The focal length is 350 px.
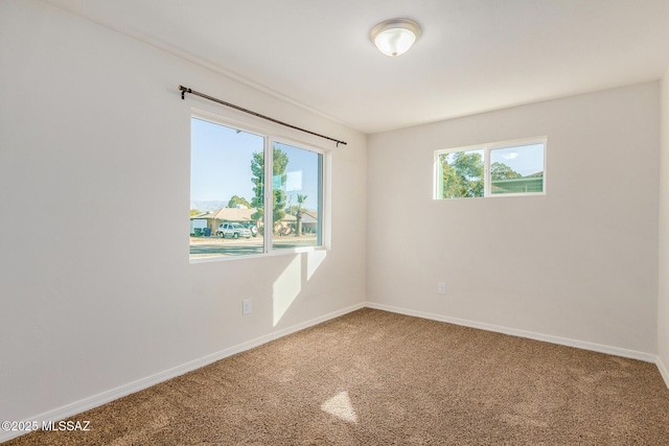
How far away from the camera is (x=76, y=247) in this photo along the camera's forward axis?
80.2 inches

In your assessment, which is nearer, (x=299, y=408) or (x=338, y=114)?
(x=299, y=408)

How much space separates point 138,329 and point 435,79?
2.94 metres

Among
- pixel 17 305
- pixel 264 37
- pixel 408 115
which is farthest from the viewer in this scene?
pixel 408 115

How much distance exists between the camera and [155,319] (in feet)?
7.88

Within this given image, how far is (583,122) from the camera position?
3133 mm

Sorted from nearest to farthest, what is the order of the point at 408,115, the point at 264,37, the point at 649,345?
the point at 264,37
the point at 649,345
the point at 408,115

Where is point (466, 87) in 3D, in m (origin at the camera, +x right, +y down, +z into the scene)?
(1.16, -1.19, 3.03)

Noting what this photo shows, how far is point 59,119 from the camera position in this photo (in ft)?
6.47

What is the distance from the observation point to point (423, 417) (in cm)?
202

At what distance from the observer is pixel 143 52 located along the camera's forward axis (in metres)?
2.34

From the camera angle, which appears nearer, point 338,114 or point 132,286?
point 132,286

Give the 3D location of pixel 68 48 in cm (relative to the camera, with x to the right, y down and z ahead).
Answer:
(-154, -101, 200)

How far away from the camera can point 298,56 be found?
2.53 metres

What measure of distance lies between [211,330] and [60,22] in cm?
224

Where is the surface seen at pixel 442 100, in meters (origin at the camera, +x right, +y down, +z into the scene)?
(1.06, -1.19, 3.37)

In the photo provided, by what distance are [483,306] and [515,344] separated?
55 cm

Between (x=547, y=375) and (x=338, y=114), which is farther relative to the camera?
(x=338, y=114)

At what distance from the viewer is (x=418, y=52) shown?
7.98 feet

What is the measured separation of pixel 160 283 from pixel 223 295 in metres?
0.55

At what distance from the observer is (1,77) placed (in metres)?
1.78

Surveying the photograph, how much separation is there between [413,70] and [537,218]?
1.92m

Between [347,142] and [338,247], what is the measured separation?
1303 millimetres
